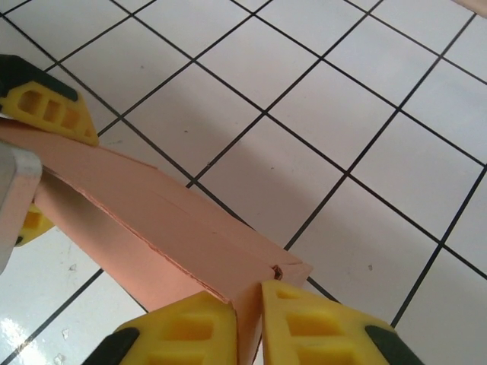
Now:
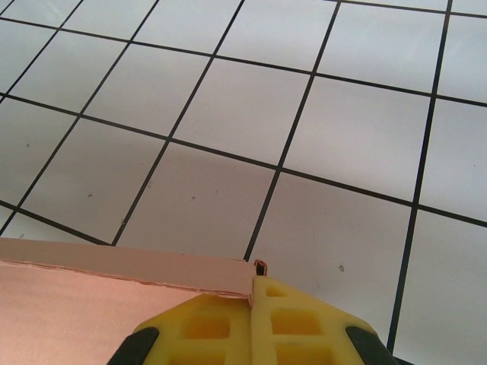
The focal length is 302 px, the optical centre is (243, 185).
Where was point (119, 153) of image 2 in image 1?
[220, 107]
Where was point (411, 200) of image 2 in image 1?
[439, 239]
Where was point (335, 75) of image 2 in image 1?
[415, 118]
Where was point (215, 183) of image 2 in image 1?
[293, 164]
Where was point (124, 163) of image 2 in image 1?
[222, 116]
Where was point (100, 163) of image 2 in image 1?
[201, 108]
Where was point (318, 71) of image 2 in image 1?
[402, 108]
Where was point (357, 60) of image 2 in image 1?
[437, 113]
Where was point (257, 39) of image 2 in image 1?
[362, 60]
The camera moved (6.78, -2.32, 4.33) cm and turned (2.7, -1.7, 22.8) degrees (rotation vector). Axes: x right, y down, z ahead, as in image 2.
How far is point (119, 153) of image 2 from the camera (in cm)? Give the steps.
In image 1: (220, 107)
Lens distortion: small
Corrected for the turn = (220, 107) rotated by (-2.7, 1.7, -22.8) degrees = (204, 135)
Disparity in x = 204 − 119 = 85 px
Pixels from centre = 204 − 243 = -39 px
Depth = (focal length × move right − pixels from centre × move ahead) / disparity = (302 × 6.78 − (-39) × 4.33) / 85 = (2047.56 − (-168.87)) / 85 = 2216.43 / 85 = 26.1 cm
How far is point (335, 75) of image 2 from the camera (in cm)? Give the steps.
In image 1: (415, 118)
Lens distortion: small
Corrected for the turn = (415, 118) rotated by (-2.7, 1.7, -22.8) degrees = (387, 69)
Disparity in x = 387 − 335 = 52 px
Pixels from centre = 387 − 243 = 144 px
Depth = (focal length × move right − pixels from centre × move ahead) / disparity = (302 × 6.78 − 144 × 4.33) / 52 = (2047.56 − 623.52) / 52 = 1424.04 / 52 = 27.4 cm
